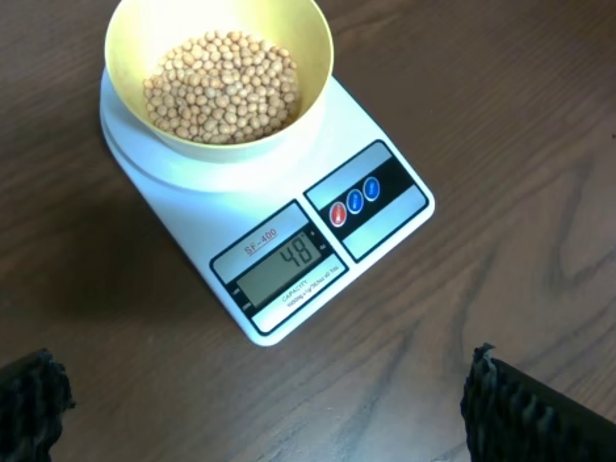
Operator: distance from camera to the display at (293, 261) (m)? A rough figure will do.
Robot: 0.26 m.
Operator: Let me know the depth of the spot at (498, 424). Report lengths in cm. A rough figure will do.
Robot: 9 cm.
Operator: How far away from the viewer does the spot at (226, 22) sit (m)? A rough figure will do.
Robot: 0.27 m.
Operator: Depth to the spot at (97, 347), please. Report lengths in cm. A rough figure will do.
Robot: 24 cm.
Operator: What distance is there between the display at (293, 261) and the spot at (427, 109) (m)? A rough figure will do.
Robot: 0.16 m.
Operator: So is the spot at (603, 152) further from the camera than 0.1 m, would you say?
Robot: Yep.
